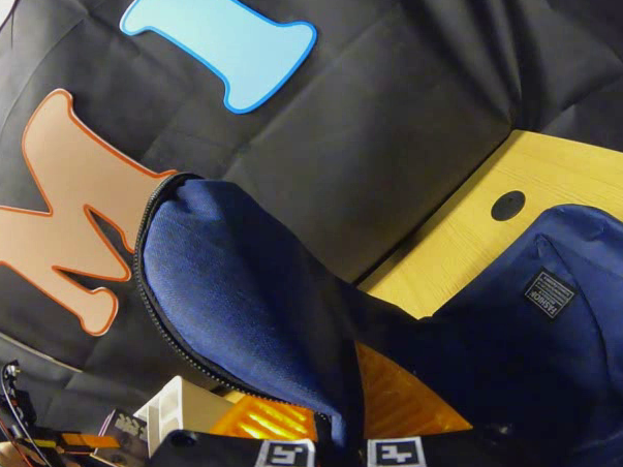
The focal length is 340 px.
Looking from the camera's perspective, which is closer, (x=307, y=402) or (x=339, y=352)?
(x=307, y=402)

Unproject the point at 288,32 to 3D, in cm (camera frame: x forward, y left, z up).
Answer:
(37.2, 3.8, 30.9)

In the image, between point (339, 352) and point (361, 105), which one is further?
point (361, 105)

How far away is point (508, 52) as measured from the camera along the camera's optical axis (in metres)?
0.383

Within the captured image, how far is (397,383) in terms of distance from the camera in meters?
0.103

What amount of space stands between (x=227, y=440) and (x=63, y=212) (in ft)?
1.664

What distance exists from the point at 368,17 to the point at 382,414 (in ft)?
1.639

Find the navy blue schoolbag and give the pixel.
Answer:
[612,344]

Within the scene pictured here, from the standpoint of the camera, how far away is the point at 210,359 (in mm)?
95

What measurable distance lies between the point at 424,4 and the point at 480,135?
0.264 meters

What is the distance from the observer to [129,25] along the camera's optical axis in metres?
0.344

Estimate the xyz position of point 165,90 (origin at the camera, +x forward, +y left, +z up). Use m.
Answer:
(0.391, 0.211, 0.221)

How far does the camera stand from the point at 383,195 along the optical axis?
1.617ft

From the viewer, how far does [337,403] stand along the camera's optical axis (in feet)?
0.286

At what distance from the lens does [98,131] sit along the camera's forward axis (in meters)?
0.389

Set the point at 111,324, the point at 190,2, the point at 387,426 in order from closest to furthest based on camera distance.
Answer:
the point at 387,426
the point at 190,2
the point at 111,324

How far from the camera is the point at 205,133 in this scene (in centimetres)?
41.8

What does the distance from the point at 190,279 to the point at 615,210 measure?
0.423 meters
